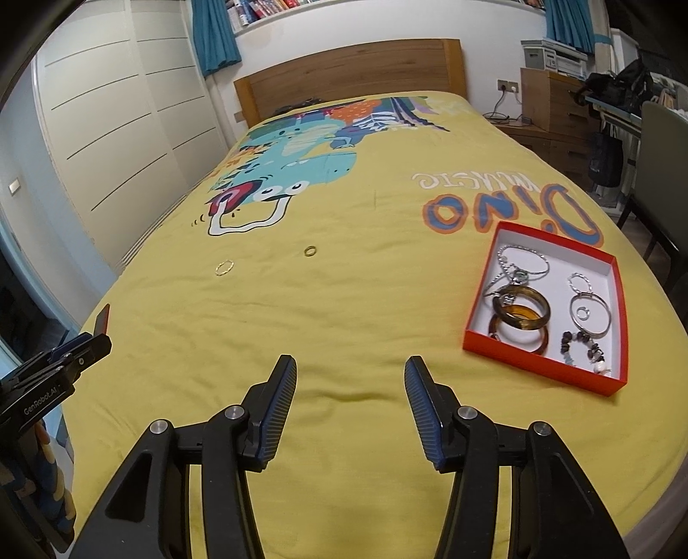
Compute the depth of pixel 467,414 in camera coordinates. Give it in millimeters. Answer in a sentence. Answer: Looking through the camera, pixel 467,414 is about 73mm away.
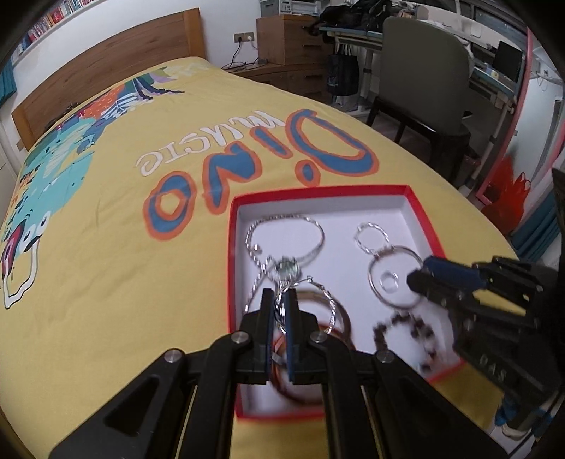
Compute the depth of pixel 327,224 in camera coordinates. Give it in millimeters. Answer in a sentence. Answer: Looking through the camera, pixel 327,224 is about 234mm away.
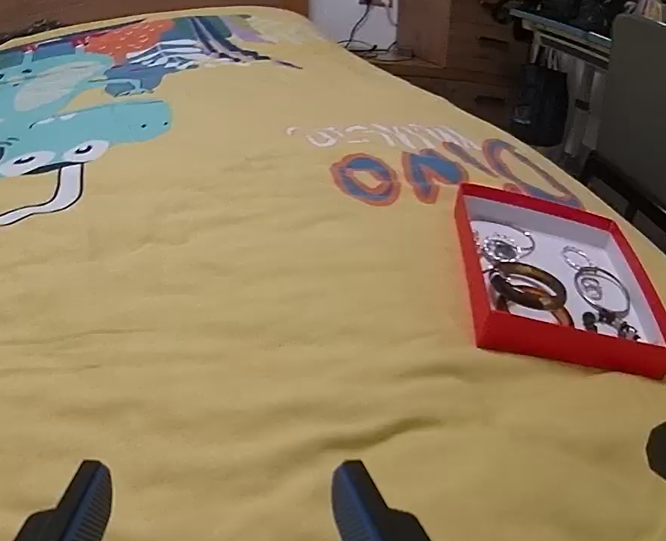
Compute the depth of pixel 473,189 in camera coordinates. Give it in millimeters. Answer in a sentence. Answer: Looking through the camera, pixel 473,189 is about 486mm away.
